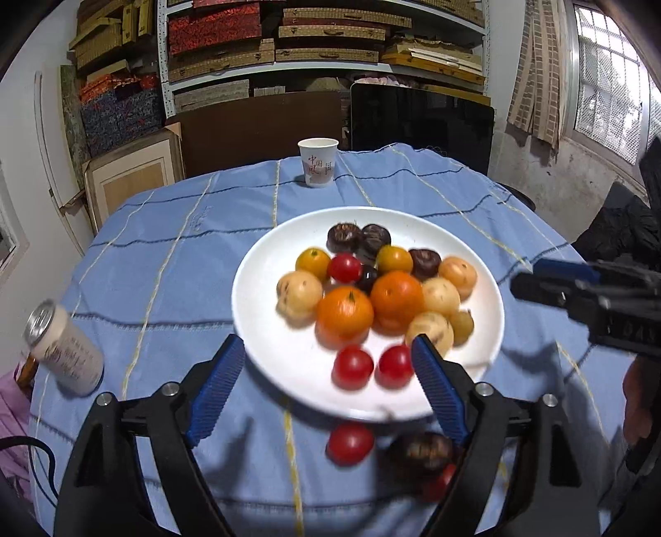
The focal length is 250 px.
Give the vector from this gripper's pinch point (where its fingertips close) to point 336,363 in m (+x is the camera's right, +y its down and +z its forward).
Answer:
(0.007, 0.030, 0.041)

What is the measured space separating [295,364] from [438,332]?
0.364ft

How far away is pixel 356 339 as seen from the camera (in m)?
0.194

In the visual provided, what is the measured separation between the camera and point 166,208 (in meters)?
0.422

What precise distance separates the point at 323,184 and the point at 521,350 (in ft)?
1.338

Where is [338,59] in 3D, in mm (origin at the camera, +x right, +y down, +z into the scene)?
(57, -1073, 948)

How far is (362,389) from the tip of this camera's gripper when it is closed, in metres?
0.073

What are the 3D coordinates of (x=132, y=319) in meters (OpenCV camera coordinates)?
(-0.224, 0.055, 0.226)

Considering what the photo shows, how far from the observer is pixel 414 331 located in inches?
7.16

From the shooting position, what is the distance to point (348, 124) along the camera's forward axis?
1163 millimetres

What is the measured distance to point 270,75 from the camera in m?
0.991

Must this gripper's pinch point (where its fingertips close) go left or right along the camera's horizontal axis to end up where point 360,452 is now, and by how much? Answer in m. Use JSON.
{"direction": "right", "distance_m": 0.021}

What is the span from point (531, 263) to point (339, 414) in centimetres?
34.8

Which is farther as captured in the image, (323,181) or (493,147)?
(493,147)

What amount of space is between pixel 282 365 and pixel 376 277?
0.116m

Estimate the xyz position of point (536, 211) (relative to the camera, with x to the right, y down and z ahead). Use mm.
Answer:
(1311, -379, 1149)

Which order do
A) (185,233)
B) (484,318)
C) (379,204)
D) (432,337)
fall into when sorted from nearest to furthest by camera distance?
1. (432,337)
2. (484,318)
3. (185,233)
4. (379,204)

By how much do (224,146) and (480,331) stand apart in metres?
1.280

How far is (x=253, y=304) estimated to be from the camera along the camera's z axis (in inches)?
8.56

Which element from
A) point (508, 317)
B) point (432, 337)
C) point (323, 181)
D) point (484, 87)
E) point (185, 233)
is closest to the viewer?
point (432, 337)

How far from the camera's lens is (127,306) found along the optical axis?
239 millimetres

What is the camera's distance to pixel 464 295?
227mm

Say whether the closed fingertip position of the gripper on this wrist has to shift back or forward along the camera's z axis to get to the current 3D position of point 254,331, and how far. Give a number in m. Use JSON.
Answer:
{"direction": "forward", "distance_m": 0.061}

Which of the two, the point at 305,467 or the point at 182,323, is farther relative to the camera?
the point at 182,323

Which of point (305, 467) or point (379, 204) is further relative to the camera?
point (379, 204)

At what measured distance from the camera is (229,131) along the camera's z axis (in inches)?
40.99

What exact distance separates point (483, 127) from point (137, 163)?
6.658ft
